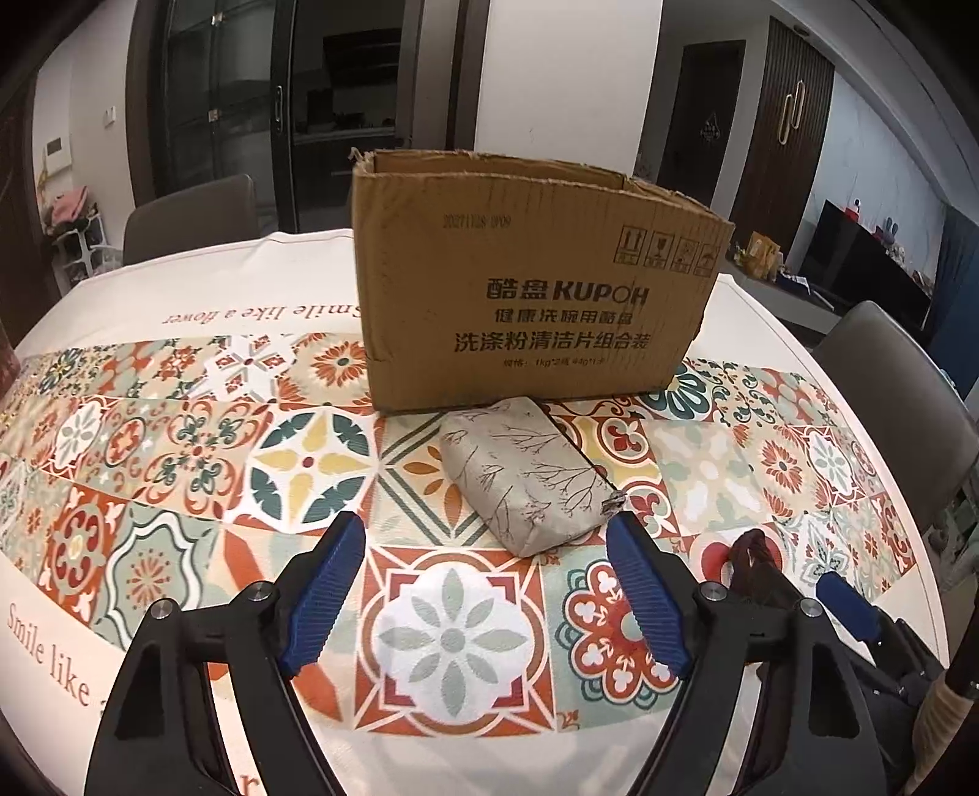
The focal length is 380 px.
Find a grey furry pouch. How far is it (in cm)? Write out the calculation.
Pixel: (518, 471)
Edge pixels: (458, 411), (579, 535)
Size in pixels = √((579 − 458)² + (535 − 411)²) = 173 px
Real size ≈ 9.7 cm
Distance = focal length × real size ÷ size in pixels = 380 × 9.7 ÷ 173 = 21.3 cm
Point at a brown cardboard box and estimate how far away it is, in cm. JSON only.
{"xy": [505, 277], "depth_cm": 18.7}
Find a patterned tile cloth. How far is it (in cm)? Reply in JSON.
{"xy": [175, 468], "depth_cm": 19.1}
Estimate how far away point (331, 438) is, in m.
0.23
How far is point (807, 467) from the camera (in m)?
0.25
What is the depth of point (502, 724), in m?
0.12
